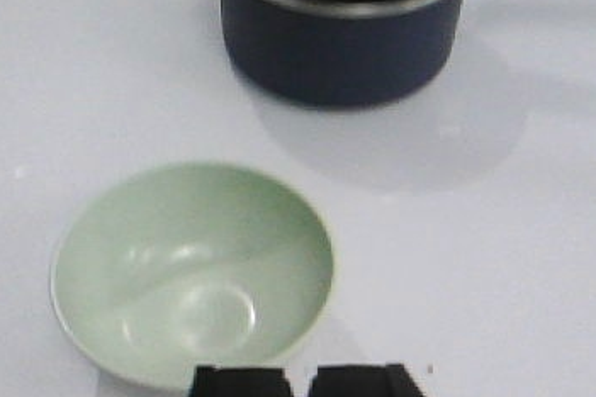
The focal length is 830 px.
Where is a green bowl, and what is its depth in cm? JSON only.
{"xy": [197, 265], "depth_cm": 46.9}
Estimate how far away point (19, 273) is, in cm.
46.1
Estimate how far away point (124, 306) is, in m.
0.45
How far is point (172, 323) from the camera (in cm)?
44.3
